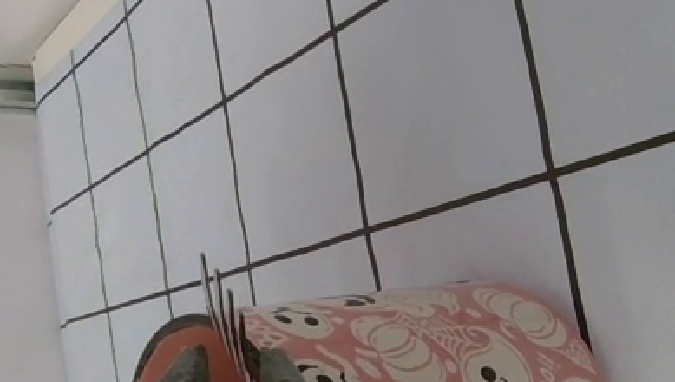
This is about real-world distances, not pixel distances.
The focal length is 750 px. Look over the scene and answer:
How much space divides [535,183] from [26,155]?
1.595 feet

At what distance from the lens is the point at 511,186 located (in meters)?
0.252

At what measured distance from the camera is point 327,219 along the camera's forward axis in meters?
0.316

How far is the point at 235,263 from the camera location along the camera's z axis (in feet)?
1.201

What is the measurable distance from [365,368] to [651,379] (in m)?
0.096

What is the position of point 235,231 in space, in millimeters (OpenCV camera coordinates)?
(-51, 20, 366)

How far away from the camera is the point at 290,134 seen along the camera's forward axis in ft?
1.094

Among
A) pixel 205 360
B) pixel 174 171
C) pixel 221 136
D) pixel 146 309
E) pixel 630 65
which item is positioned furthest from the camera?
pixel 146 309

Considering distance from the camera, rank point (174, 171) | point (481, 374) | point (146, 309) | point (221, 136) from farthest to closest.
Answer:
point (146, 309), point (174, 171), point (221, 136), point (481, 374)

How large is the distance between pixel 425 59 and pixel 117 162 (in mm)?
248

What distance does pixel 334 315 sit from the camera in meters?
0.184

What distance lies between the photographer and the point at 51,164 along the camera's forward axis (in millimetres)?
538

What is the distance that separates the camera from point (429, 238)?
276mm

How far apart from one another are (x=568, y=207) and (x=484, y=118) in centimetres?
4.2

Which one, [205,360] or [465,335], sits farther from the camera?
[465,335]

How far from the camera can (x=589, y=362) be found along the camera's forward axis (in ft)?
0.727

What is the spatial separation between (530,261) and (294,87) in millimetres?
135

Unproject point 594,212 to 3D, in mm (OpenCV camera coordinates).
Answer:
(74, 7, 231)

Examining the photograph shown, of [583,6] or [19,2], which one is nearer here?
[583,6]

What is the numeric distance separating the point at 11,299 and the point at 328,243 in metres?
0.370

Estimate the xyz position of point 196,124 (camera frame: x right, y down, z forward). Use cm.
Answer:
(-7.4, -3.5, 38.9)

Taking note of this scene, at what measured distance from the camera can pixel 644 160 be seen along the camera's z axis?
0.724 ft

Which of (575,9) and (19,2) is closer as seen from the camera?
(575,9)
